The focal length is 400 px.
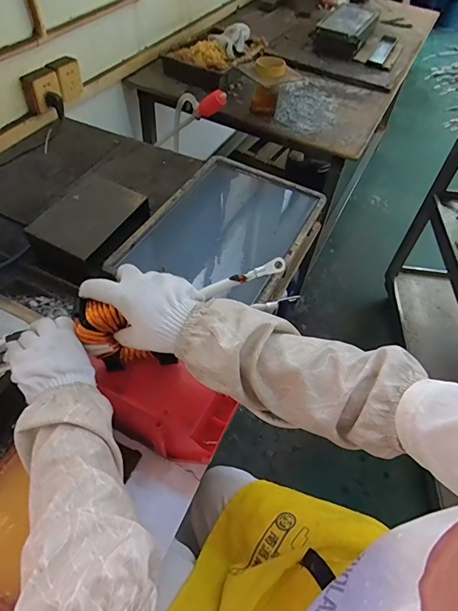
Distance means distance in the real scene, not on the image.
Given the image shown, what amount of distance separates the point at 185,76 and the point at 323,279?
99.8 centimetres

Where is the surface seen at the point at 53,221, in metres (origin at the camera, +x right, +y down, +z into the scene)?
(-0.345, -0.165, 0.794)

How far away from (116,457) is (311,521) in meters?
0.338

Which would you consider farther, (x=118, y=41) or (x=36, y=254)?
(x=118, y=41)

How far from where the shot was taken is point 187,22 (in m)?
1.616

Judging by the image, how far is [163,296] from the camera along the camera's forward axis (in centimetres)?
42.6

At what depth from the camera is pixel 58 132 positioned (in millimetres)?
1123

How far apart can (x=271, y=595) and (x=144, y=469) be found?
229mm

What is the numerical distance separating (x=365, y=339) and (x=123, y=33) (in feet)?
4.644

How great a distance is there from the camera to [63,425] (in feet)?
1.253

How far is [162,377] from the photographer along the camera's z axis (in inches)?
21.14

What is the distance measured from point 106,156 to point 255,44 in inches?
33.83

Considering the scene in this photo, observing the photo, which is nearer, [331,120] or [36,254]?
[36,254]

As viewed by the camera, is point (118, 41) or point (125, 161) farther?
point (118, 41)

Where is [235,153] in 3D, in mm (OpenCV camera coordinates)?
(36, -884, 2345)

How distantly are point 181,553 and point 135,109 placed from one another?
4.626 ft

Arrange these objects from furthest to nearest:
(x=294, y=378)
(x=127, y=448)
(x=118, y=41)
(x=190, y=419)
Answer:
(x=118, y=41) → (x=127, y=448) → (x=190, y=419) → (x=294, y=378)

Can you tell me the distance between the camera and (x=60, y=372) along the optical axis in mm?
428

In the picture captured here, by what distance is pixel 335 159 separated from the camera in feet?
4.022

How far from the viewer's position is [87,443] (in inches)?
14.74

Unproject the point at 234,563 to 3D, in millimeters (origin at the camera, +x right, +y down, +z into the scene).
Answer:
(8, 371, 580)

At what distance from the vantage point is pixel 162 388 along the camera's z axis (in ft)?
1.737

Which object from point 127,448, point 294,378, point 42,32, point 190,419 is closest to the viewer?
point 294,378
